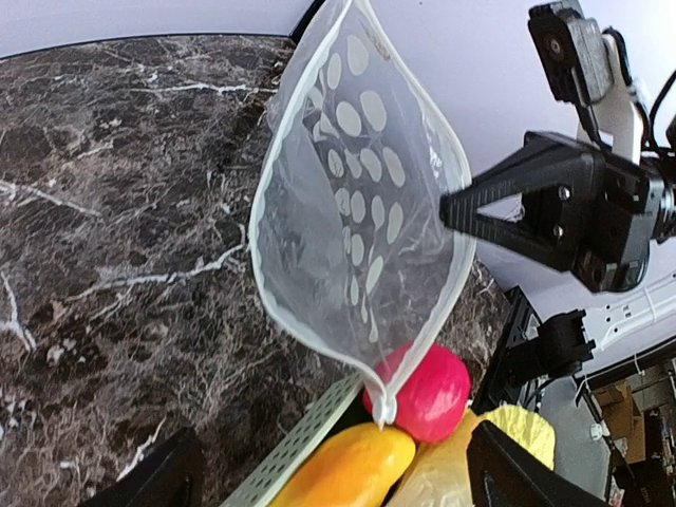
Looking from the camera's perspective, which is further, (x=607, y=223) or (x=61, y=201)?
(x=61, y=201)

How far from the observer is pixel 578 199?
0.15 metres

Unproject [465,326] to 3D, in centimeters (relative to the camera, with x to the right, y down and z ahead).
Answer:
(20.3, 10.7, 50.6)

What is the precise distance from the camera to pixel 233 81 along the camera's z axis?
1.598 feet

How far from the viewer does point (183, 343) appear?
0.914 feet

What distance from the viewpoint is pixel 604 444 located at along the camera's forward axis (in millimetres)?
623

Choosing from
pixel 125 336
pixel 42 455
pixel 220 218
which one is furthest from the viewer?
pixel 220 218

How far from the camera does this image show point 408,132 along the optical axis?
0.562ft

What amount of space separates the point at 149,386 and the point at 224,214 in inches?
7.47

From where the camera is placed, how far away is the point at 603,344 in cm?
37.5

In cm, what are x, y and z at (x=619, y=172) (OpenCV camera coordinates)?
(14.3, -4.0, 13.5)

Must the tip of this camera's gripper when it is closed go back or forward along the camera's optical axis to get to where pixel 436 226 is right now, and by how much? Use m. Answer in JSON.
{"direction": "forward", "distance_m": 0.091}

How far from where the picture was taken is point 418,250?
198 millimetres

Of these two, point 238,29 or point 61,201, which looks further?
point 238,29

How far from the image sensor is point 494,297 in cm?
60.2

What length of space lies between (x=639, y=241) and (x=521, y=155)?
78 mm

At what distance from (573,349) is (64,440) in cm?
55.9

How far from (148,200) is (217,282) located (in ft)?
0.35

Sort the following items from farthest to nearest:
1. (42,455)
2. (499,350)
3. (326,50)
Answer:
1. (499,350)
2. (42,455)
3. (326,50)

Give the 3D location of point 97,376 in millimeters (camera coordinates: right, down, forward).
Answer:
(-174, 91, 224)

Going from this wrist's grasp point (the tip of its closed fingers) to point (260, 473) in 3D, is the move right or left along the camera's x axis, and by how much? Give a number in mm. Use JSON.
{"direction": "left", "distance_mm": 53}

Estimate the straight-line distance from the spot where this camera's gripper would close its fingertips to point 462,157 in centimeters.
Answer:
14.0

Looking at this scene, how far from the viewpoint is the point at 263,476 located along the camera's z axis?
0.22 metres

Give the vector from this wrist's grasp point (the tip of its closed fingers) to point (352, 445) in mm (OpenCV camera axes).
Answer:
(12, 66, 116)

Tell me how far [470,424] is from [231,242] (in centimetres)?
27.2

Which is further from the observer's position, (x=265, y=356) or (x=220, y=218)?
(x=220, y=218)

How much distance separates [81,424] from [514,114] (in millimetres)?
729
